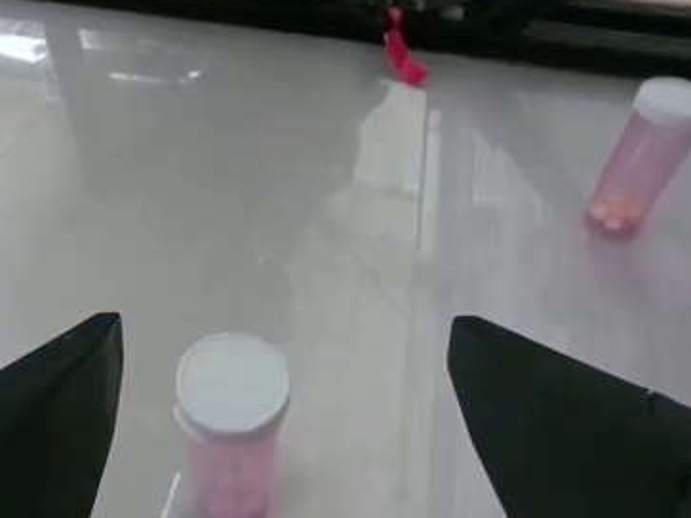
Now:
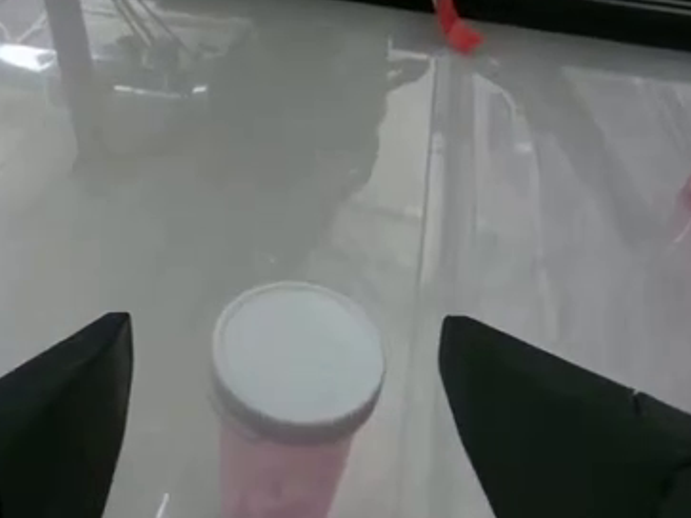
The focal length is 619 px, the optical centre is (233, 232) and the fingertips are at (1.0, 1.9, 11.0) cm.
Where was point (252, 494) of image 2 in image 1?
[213, 476]
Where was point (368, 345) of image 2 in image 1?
[281, 373]
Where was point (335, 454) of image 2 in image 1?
[265, 450]
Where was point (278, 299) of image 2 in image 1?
[223, 345]
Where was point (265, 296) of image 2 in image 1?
[215, 342]
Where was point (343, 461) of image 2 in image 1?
[271, 452]
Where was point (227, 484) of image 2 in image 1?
[195, 471]
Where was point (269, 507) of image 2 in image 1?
[228, 486]
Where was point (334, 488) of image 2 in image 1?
[270, 470]
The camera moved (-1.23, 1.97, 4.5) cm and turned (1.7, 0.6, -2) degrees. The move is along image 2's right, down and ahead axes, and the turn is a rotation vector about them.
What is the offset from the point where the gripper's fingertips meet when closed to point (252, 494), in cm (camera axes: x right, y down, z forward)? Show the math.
In image 1: (213, 476)
Lens distortion: small
With the camera's turn undone = (213, 476) rotated by (-1.7, -0.6, 2) degrees = (197, 497)
Disparity in x = 197 - 252 = -55 px
Pixels from centre = 197 - 233 = -36 px
Depth = (focal length * move right - pixels from centre * move ahead) / disparity = (619 * (-1.23) - (-36) * 4.5) / (-55) = (-761.37 - (-162)) / (-55) = -599.37 / (-55) = 10.9 cm
Right of the camera = (x - centre x) * depth / focal length = (252 - 233) * 10.9 / 619 = 0.3 cm
Down from the camera = (y - centre y) * depth / focal length = (494 - 232) * 10.9 / 619 = 4.6 cm
From the fingertips = (right, down, depth) - fingertips = (0.3, 4.6, 10.9) - (1.0, 1.9, 11.0) = (-0.7, 2.7, -0.1) cm
Between the fingers? no
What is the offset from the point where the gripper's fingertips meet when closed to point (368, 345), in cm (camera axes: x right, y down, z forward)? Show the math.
In image 1: (281, 373)
Lens distortion: small
With the camera's turn undone = (281, 373) rotated by (-1.7, -0.6, 2) degrees = (270, 394)
Disparity in x = 270 - 368 = -98 px
Pixels from centre = 270 - 233 = 37 px
Depth = (focal length * move right - pixels from centre * move ahead) / disparity = (619 * (-1.23) - 37 * 4.5) / (-98) = (-761.37 - 166.5) / (-98) = -927.87 / (-98) = 9.5 cm
Right of the camera = (x - centre x) * depth / focal length = (368 - 233) * 9.5 / 619 = 2.1 cm
Down from the camera = (y - centre y) * depth / focal length = (345 - 232) * 9.5 / 619 = 1.7 cm
From the fingertips = (right, down, depth) - fingertips = (2.1, 1.7, 9.5) - (1.0, 1.9, 11.0) = (1.1, -0.2, -1.5) cm
Between the fingers? yes
